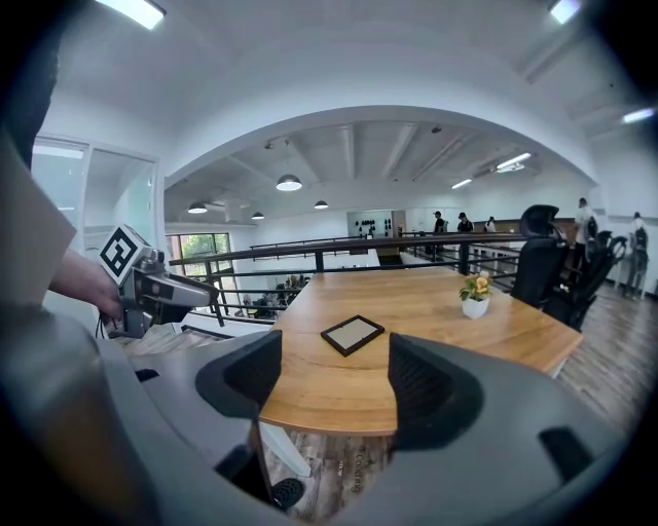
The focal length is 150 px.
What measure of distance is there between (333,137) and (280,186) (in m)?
1.938

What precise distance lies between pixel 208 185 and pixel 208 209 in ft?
2.628

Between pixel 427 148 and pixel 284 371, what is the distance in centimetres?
537.2

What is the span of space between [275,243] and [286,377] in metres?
6.553

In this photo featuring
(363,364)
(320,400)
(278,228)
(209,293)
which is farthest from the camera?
(278,228)

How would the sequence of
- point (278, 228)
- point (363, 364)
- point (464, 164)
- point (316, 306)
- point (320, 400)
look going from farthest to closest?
1. point (278, 228)
2. point (464, 164)
3. point (316, 306)
4. point (363, 364)
5. point (320, 400)

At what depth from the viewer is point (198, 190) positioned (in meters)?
3.740

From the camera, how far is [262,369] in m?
0.066

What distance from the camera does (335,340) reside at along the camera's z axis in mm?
388

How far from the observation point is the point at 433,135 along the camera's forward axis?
109.00 inches

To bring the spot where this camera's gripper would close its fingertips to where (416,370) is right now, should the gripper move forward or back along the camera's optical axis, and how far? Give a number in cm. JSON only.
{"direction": "back", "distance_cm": 4.7}

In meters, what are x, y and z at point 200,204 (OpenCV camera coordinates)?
(-3.486, -1.467, 3.309)

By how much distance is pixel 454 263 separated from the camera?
110.4cm

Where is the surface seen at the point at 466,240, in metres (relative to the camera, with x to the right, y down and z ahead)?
(1.119, -0.155, 1.042)

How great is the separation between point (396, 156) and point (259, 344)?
536.2 cm

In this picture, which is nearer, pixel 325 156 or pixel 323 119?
pixel 323 119

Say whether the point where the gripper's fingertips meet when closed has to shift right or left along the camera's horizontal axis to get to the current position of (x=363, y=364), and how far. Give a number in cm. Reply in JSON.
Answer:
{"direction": "right", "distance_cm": 7.9}

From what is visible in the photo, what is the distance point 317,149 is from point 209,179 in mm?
3245

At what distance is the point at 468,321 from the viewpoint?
37.8 cm

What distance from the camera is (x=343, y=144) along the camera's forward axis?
354.7 cm

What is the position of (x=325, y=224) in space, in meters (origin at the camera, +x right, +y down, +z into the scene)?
(-0.229, -1.401, 6.066)

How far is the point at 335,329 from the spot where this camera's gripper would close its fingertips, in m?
0.368

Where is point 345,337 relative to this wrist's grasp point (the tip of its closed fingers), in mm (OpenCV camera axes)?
(47, 160, 290)

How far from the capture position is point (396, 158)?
4027mm

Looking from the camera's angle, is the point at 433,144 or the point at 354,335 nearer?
the point at 354,335

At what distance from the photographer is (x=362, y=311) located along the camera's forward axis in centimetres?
54.4

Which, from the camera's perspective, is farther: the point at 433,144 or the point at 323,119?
the point at 433,144
